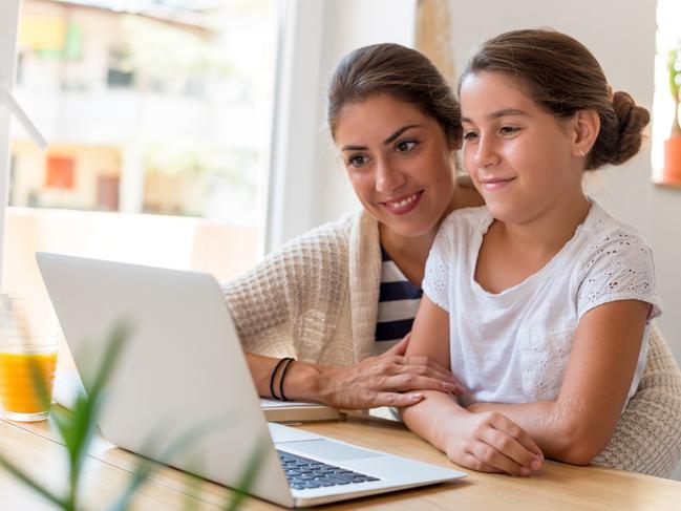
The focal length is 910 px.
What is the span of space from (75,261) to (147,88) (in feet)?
3.91

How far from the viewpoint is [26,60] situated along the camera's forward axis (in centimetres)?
178

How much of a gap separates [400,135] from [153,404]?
0.76 metres

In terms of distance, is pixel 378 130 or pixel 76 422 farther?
pixel 378 130

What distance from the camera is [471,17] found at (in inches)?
84.2

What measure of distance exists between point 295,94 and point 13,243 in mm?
766

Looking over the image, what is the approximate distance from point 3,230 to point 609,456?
1.16 meters

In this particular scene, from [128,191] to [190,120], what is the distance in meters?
0.23

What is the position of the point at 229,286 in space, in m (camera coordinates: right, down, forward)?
(-0.19, 0.05, 1.57)

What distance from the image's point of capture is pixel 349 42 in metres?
2.17

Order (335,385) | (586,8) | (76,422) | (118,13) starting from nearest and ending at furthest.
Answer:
(76,422) → (335,385) → (118,13) → (586,8)

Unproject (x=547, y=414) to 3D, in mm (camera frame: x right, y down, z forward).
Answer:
(254, 196, 1117)

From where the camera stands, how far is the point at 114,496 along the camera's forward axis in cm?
81

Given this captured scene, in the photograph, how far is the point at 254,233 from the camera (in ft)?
7.31

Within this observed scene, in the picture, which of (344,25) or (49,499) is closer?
(49,499)

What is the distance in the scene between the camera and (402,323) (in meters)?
1.61

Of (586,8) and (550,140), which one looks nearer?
(550,140)

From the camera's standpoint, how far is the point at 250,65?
2188mm

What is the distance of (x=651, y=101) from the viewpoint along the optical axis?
2.52m

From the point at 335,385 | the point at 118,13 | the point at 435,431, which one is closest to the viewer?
the point at 435,431

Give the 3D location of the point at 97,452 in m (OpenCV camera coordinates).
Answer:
(-0.26, 0.21, 0.98)

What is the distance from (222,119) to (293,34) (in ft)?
0.88

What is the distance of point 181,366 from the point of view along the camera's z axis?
795 millimetres
